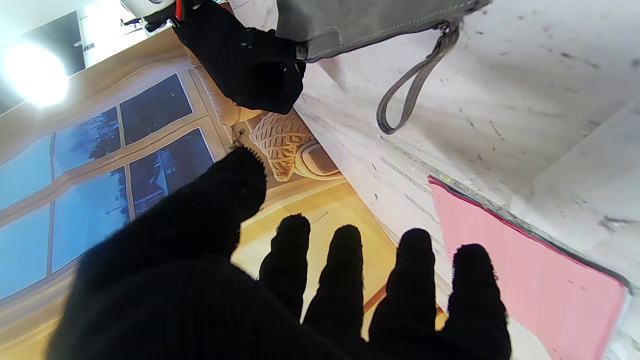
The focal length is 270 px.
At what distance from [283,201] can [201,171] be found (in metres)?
0.23

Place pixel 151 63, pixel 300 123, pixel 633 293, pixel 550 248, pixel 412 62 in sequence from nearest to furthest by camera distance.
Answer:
pixel 633 293
pixel 550 248
pixel 412 62
pixel 300 123
pixel 151 63

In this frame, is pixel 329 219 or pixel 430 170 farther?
pixel 329 219

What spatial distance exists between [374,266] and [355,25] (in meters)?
0.44

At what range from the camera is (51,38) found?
3.91 m

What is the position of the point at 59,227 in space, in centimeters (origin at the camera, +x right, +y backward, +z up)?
(-61.5, -64.0, -10.6)

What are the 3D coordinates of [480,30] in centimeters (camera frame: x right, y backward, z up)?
(8.8, -14.6, 8.2)

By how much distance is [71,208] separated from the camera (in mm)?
663

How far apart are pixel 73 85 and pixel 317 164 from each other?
94.7cm

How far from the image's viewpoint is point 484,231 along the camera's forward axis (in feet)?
0.78

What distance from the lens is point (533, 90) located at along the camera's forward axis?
5.38 inches

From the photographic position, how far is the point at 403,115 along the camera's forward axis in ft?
0.84

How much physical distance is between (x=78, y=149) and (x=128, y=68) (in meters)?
0.34

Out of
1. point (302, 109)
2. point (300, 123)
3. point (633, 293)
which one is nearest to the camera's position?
point (633, 293)

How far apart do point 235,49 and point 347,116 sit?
0.20 meters

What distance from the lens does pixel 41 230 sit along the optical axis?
642 mm

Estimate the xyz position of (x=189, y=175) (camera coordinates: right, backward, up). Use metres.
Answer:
(-0.321, -0.677, 0.019)

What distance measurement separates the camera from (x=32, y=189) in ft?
2.37

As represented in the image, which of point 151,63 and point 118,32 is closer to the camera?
point 151,63

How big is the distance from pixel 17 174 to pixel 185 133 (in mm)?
502

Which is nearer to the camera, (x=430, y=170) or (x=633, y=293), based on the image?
(x=633, y=293)

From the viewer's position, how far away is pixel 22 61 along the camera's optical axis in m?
3.42

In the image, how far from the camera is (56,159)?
0.77m
